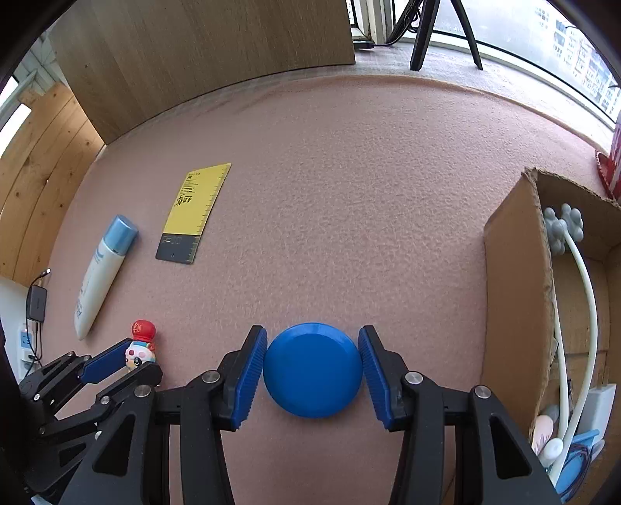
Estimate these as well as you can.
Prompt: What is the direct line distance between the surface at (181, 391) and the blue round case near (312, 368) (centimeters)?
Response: 5.6 cm.

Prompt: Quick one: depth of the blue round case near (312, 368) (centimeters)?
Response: 10.0 cm.

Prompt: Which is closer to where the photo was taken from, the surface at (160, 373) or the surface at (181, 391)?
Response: The surface at (181, 391).

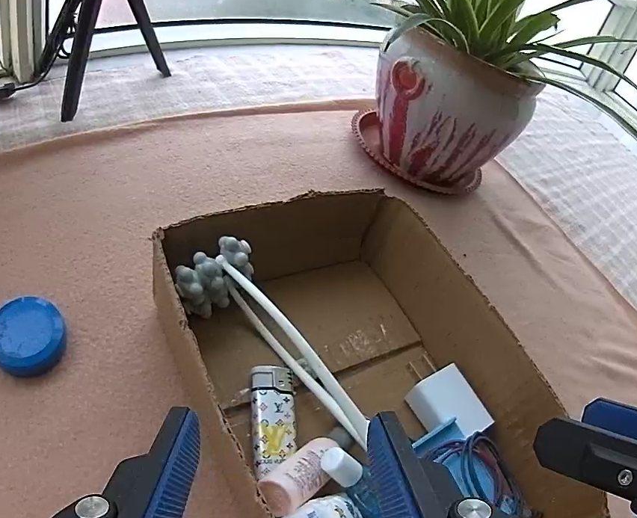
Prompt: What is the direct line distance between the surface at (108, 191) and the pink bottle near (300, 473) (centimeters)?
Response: 25.5 cm.

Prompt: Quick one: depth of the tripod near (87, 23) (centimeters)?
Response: 34.5 cm.

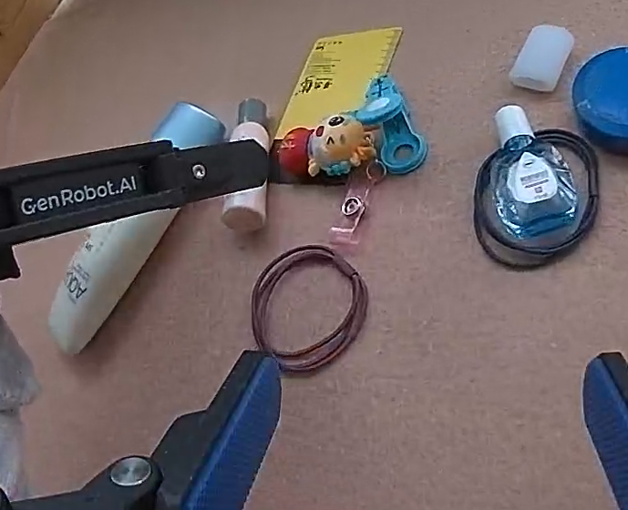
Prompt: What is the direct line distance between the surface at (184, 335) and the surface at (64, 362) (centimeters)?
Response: 9.0 cm.

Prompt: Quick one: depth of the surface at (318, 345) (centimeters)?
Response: 21.6 cm.

